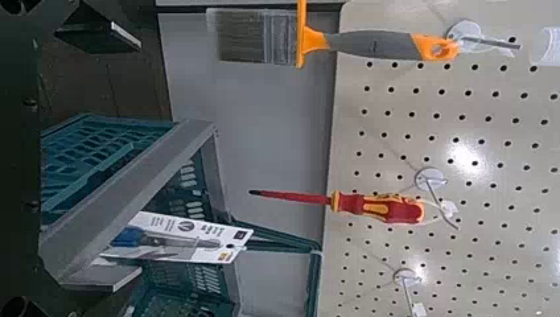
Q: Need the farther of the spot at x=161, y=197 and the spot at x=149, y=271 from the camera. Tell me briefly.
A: The spot at x=149, y=271 is further.
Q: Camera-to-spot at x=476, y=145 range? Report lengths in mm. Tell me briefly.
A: That's 354mm.
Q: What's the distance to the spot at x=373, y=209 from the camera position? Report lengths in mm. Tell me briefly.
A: It's about 317mm away.
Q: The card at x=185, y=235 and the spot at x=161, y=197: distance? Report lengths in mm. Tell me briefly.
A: The distance is about 64mm.
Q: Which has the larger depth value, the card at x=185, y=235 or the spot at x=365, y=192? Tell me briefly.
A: Looks like the spot at x=365, y=192.
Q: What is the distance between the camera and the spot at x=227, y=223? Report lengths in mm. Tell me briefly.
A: Around 334mm.
